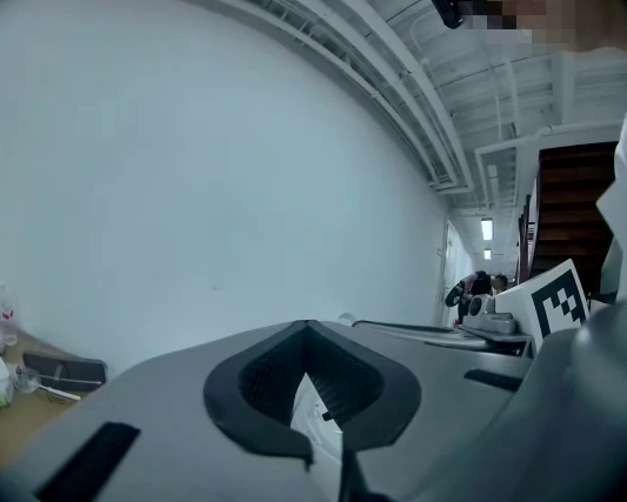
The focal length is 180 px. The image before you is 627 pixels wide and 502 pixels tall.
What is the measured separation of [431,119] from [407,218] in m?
0.915

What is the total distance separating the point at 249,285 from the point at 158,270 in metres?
0.351

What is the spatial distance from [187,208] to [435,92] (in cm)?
167.3

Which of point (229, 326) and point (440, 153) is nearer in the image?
point (229, 326)

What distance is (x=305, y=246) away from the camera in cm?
86.2

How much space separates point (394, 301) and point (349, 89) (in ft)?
5.775

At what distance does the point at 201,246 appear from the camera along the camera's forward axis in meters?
0.579

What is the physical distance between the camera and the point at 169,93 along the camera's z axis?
412 millimetres

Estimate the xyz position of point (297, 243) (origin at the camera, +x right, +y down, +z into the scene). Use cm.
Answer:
(-7.7, -3.3, 83.2)

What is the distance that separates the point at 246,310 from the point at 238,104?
0.910 metres

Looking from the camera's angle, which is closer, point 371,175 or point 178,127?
point 178,127

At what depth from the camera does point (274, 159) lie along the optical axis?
72.8 centimetres

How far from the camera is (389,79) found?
2.716 feet

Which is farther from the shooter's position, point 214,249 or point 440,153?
point 440,153

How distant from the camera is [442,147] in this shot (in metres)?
1.342

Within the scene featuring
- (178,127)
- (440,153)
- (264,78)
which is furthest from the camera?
(440,153)

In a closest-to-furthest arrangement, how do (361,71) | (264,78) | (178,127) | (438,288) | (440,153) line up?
(178,127) < (264,78) < (361,71) < (440,153) < (438,288)

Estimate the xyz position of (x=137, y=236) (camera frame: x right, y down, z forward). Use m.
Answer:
(-0.589, -0.033, 0.438)

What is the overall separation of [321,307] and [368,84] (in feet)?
4.955

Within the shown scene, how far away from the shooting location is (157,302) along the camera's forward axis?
48.8 centimetres

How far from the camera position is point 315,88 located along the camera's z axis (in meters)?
0.840

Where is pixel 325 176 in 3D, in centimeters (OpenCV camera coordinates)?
(6.7, -40.4, 91.6)

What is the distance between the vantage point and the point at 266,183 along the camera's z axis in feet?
2.352
